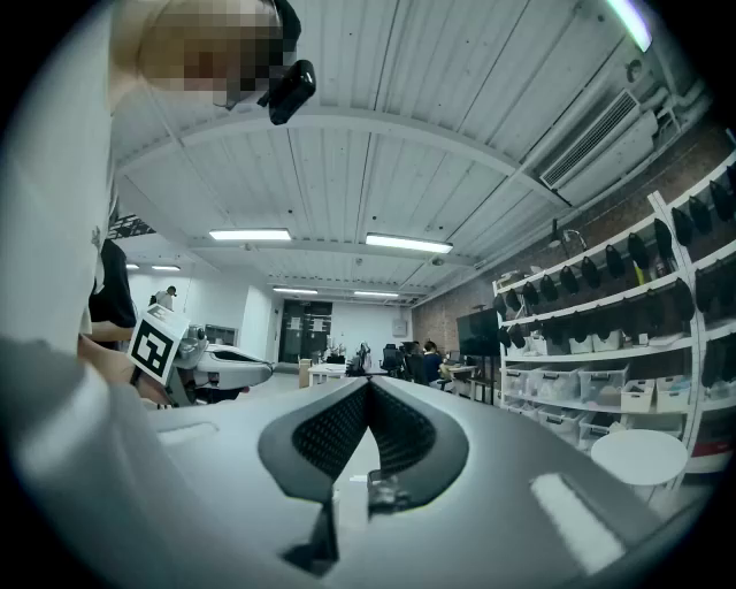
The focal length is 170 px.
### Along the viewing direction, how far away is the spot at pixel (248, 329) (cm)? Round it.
366 cm

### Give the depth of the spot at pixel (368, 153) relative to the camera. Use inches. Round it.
54 in

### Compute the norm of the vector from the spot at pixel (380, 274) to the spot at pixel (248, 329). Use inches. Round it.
138 in

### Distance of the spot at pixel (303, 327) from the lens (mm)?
5001 mm

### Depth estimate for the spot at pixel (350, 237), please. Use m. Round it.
2.73 m

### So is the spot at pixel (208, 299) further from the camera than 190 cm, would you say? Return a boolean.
true

